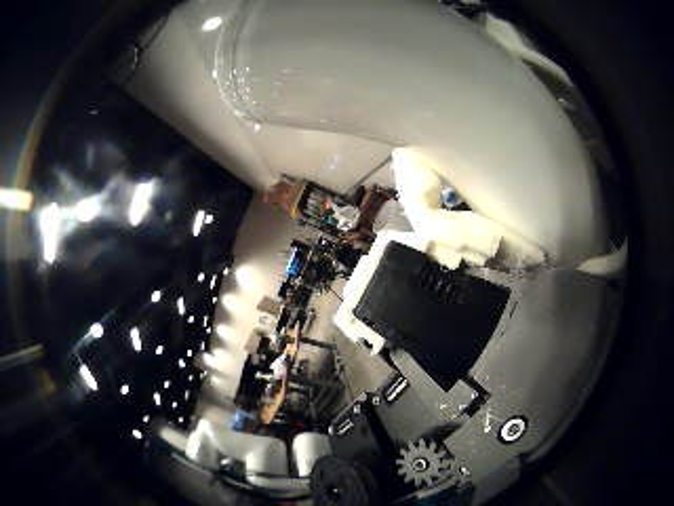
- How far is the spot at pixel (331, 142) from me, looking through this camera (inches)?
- 40.8 inches, roughly.
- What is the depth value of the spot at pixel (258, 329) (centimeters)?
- The depth is 515.8 centimeters.
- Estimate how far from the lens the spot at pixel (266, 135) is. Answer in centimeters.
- It's about 125.7 centimeters away.
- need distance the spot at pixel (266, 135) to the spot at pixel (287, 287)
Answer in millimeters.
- My estimate is 5413 millimeters.
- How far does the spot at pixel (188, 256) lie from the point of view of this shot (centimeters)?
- Looks like 344.9 centimeters.
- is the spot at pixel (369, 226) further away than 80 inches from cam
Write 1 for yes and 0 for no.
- 0
